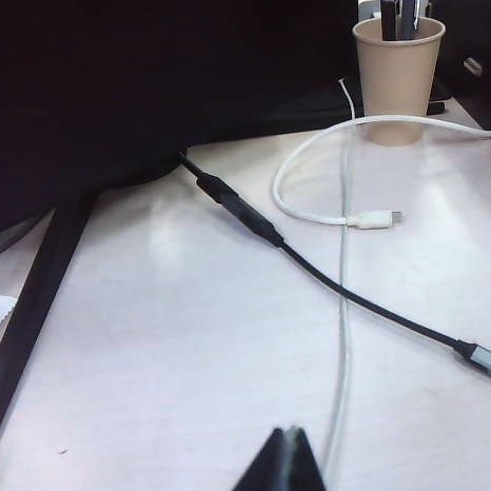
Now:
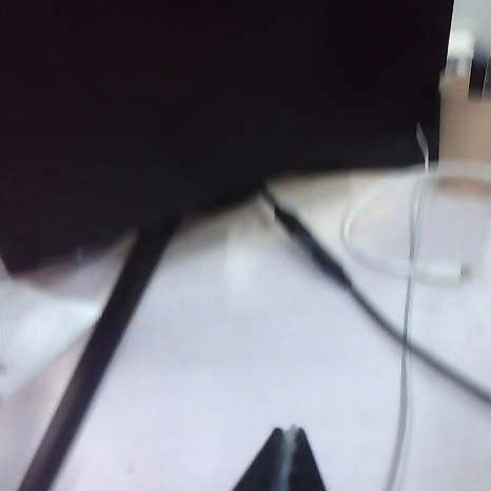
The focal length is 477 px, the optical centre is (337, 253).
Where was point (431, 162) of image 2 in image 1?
[358, 112]
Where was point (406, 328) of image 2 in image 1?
[342, 277]
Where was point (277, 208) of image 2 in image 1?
[201, 174]
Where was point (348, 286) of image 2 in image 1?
[281, 244]
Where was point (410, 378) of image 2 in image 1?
[348, 324]
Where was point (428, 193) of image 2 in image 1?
[357, 142]
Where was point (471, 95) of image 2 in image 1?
[386, 35]
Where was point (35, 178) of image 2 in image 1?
out of view
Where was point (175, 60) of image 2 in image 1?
[55, 18]
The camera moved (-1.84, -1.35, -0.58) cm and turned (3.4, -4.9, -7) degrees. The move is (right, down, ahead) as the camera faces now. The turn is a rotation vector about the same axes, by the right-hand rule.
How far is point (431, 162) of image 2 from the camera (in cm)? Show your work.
Match in image 1: (358, 112)
Lens distortion: small
Without the rotation = (358, 112) rotated by (-3.4, 4.9, 7) degrees = (414, 147)
Shift in x = 414 - 431 = -17 px
Pixels from centre = 414 - 337 = 77 px
Depth = (focal length * move right - pixels from centre * move ahead) / shift = (477 * (-1.84) - 77 * (-0.58)) / (-17) = (-877.68 - (-44.66)) / (-17) = -833.02 / (-17) = 49.0 cm
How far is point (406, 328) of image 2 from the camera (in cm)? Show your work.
Match in image 1: (342, 277)
Lens distortion: small
Without the rotation = (342, 277) rotated by (-3.4, 4.9, 7) degrees = (378, 309)
Shift in x = 378 - 406 = -28 px
Pixels from centre = 378 - 337 = 41 px
Depth = (focal length * move right - pixels from centre * move ahead) / shift = (477 * (-1.84) - 41 * (-0.58)) / (-28) = (-877.68 - (-23.78)) / (-28) = -853.9 / (-28) = 30.5 cm
